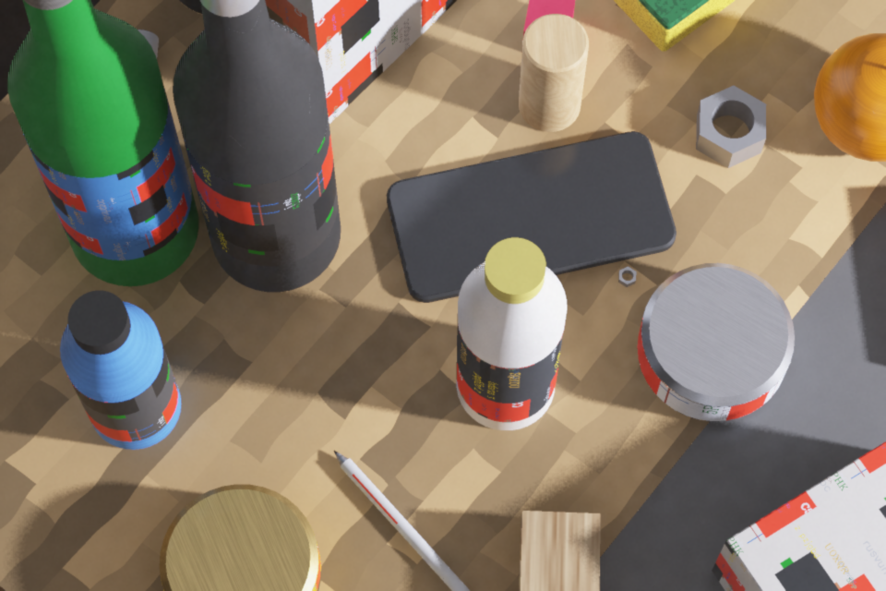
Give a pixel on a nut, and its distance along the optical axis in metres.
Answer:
(623,281), 1.219 metres

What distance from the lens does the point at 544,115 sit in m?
1.238

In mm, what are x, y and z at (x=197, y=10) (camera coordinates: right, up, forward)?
(-148, 172, 1280)

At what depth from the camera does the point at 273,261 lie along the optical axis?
117.9 centimetres

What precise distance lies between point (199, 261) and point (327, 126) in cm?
17.1

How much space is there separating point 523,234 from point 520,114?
0.080 m

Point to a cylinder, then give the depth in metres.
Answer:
(553, 72), 1.186 metres

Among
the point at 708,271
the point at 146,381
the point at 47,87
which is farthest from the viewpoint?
the point at 708,271

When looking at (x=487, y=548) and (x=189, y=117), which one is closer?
(x=189, y=117)

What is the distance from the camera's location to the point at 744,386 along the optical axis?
116.4 cm

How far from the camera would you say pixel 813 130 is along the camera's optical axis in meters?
1.259

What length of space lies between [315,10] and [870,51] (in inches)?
12.58

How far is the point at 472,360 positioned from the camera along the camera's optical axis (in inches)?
43.57

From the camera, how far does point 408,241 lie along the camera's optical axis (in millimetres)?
1224

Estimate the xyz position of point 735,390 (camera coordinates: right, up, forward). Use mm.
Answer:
(160, -52, 1163)

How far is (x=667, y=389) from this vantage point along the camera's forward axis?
3.842 ft

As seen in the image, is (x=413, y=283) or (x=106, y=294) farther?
(x=413, y=283)

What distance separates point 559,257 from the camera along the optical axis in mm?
1221

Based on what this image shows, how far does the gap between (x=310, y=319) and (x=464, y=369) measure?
0.397ft
